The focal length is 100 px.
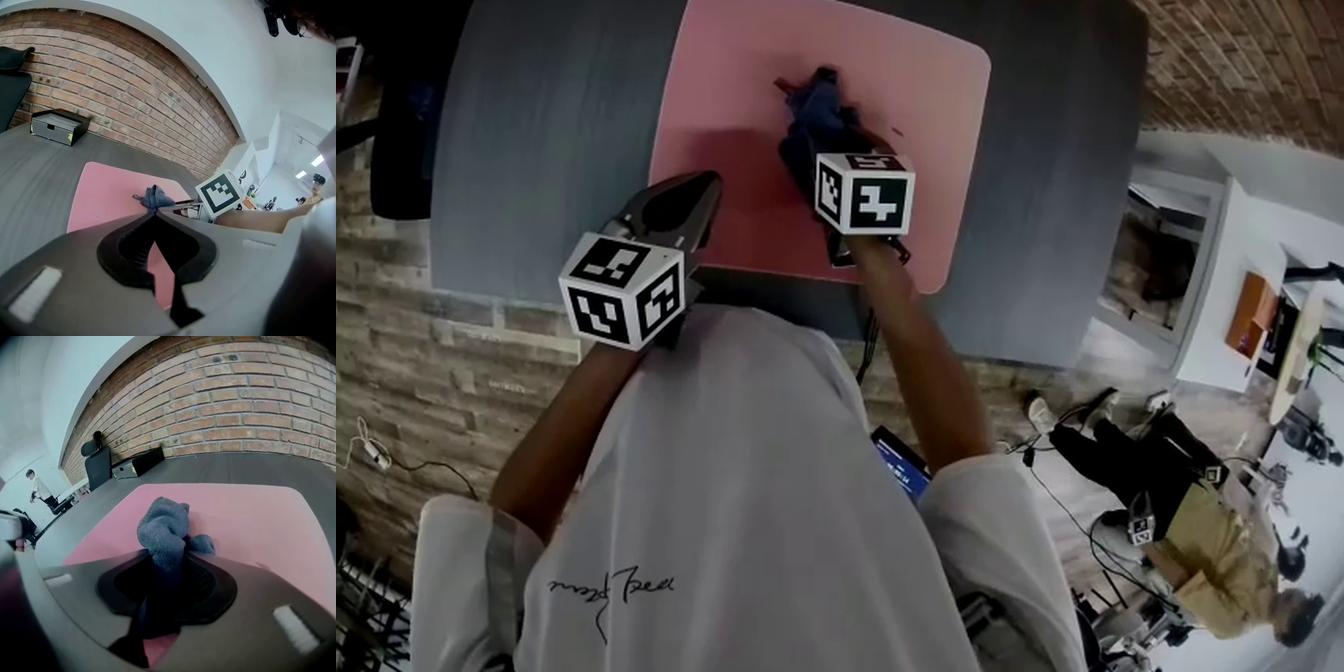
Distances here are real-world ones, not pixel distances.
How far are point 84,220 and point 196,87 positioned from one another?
93.5 cm

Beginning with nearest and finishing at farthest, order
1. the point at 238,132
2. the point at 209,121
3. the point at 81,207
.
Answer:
the point at 81,207 < the point at 209,121 < the point at 238,132

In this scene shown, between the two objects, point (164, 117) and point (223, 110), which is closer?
point (164, 117)

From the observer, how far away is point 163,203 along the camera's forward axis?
246 mm

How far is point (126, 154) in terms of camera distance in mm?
497

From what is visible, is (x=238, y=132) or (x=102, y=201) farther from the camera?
(x=238, y=132)

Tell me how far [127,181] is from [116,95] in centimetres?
49.9

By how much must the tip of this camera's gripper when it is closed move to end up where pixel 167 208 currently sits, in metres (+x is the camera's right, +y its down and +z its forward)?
(0.008, 0.045, 0.114)

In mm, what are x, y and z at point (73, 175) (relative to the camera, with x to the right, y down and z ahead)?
(-249, 22, 192)

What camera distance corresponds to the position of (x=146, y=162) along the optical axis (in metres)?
0.552

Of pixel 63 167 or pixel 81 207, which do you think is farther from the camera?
pixel 63 167

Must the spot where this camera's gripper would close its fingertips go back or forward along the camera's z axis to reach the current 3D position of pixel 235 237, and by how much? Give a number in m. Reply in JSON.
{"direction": "back", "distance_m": 0.058}

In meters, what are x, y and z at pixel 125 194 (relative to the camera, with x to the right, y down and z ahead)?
(-0.119, 0.079, 0.260)

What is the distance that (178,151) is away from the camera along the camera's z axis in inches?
34.15

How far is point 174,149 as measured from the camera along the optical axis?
2.753 ft

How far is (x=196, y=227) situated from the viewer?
72 millimetres

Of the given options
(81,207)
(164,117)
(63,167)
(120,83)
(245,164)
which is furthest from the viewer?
(245,164)

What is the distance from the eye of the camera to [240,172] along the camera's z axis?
1.373 m

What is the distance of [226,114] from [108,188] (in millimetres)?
1187

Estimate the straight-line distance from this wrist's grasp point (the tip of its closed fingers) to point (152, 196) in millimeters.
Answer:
145

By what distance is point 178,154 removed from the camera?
89.3cm

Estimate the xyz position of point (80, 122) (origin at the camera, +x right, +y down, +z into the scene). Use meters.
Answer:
(-0.410, -0.221, 0.335)

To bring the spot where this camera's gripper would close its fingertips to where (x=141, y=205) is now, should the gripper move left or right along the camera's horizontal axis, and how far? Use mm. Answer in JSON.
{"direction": "left", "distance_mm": 65}

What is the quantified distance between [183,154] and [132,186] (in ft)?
2.257

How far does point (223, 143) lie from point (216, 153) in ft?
0.471

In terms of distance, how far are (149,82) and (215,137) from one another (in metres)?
0.824

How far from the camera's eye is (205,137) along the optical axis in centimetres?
93.4
